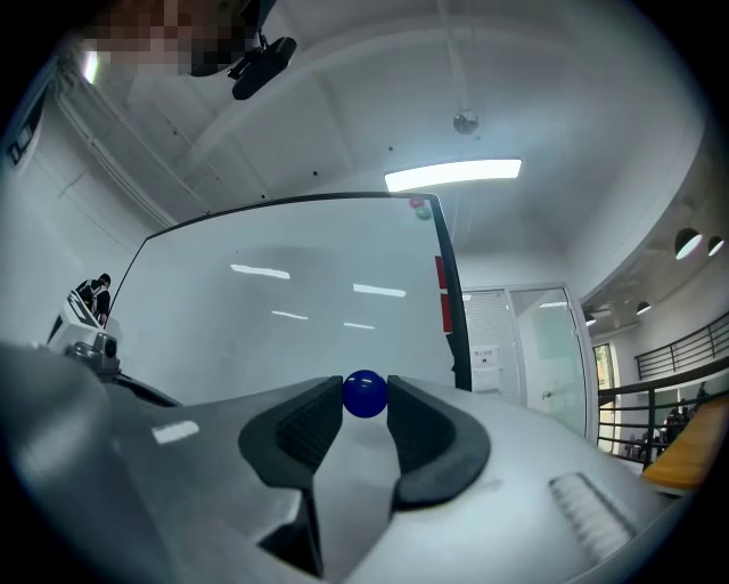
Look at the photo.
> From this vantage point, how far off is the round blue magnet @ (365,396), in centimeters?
10.0 cm.
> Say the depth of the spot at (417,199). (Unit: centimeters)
32.1 cm.
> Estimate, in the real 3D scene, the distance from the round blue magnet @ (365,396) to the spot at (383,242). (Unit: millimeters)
230 mm.
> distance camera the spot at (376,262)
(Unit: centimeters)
25.7 cm.
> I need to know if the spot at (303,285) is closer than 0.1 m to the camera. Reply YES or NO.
NO.
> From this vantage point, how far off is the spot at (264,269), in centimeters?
26.7 cm.
